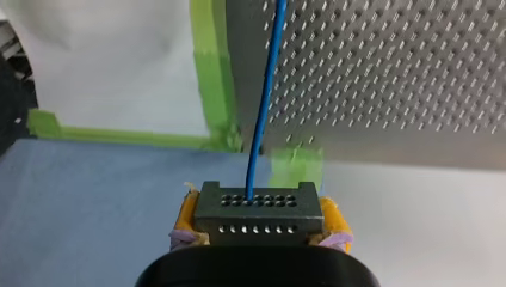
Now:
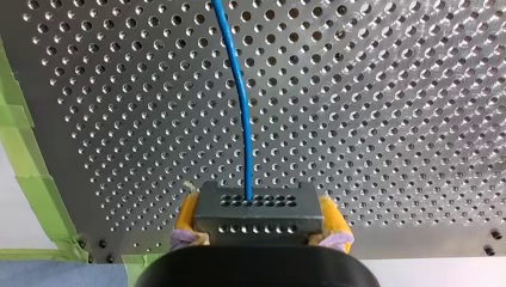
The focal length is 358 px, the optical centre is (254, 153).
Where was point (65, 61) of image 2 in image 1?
out of view
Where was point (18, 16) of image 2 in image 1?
out of view
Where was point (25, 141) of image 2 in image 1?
[214, 13]
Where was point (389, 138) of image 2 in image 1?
out of view
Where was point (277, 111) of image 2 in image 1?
out of view
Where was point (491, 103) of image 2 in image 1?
out of view
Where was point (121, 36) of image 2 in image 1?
out of view
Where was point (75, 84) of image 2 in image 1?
out of view
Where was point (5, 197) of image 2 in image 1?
[176, 77]
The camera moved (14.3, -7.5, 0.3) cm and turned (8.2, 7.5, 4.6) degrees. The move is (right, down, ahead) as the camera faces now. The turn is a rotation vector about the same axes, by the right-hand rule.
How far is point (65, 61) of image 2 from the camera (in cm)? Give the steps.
Same point in image 1: out of view, so can't triangulate
Estimated depth ~ 33.7 cm
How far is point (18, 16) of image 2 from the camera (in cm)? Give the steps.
Same point in image 1: out of view, so can't triangulate
Estimated depth ~ 31.2 cm
